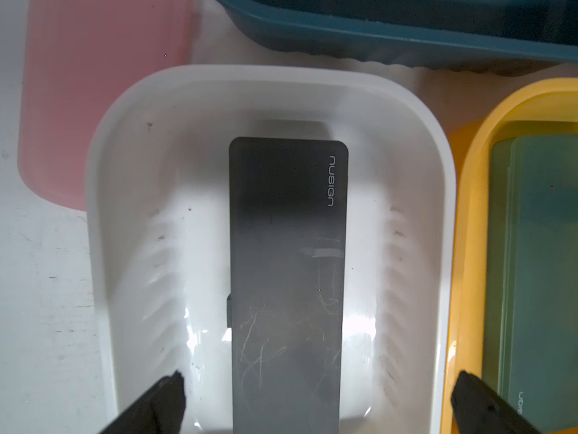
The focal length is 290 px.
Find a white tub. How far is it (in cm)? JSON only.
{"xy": [158, 158], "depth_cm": 16.4}
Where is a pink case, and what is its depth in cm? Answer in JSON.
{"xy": [109, 17], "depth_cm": 15.6}
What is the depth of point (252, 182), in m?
0.165
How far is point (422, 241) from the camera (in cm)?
15.9
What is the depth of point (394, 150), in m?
0.167
